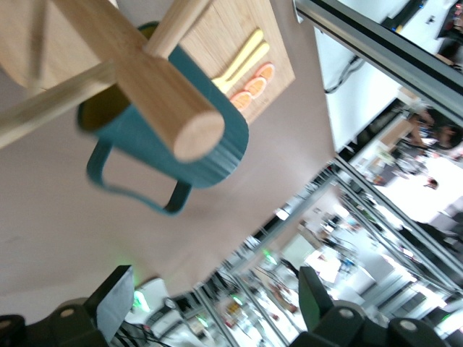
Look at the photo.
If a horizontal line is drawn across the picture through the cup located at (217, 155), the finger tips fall below it.
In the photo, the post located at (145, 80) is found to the left of the gripper.
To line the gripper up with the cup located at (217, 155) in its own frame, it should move 1 millimeter left and 74 millimeters up.
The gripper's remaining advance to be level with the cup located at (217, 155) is 31 millimeters.
